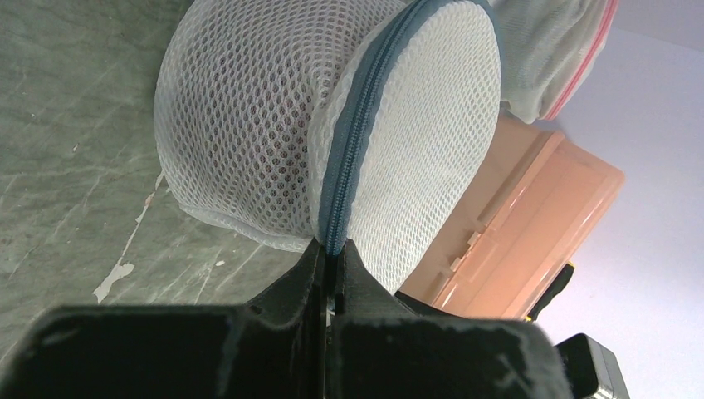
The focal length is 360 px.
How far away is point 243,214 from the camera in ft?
0.546

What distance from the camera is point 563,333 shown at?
2.151ft

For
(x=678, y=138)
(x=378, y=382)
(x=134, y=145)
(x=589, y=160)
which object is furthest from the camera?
(x=678, y=138)

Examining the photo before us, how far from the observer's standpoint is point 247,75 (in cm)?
14.5

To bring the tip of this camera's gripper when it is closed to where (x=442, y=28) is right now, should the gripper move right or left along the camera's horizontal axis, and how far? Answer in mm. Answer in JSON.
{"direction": "right", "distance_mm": 45}

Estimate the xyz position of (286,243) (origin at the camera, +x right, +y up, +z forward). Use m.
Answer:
(-0.030, -0.020, 0.167)

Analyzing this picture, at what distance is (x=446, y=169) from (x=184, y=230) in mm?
186

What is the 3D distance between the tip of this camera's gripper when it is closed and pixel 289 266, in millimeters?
254

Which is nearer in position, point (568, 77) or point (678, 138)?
point (568, 77)

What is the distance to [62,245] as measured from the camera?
19.9cm

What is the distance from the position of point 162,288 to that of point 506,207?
43.8 centimetres

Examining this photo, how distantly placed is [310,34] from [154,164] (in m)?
0.132

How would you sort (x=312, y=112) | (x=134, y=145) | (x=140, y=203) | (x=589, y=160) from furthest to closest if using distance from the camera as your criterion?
(x=589, y=160) → (x=140, y=203) → (x=134, y=145) → (x=312, y=112)

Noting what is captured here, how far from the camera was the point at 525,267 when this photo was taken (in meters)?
0.502

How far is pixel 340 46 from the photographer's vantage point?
13.7cm

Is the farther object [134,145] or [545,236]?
[545,236]

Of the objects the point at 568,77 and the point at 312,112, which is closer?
the point at 312,112

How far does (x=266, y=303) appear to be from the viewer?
80 mm

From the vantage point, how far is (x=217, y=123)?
0.504 ft

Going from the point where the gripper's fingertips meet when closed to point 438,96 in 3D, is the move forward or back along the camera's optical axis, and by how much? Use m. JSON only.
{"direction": "forward", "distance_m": 0.031}

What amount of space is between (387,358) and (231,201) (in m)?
0.148

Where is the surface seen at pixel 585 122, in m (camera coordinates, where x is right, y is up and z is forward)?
(0.450, 0.152, 0.681)

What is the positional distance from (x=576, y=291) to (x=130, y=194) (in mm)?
724

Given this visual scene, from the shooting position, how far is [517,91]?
36.4 cm

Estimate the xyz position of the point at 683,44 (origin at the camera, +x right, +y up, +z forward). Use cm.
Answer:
(58.1, 27.4, 62.1)

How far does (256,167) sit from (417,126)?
83 mm

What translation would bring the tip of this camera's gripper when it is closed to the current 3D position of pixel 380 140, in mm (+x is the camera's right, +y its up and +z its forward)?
(20, 46, 17)
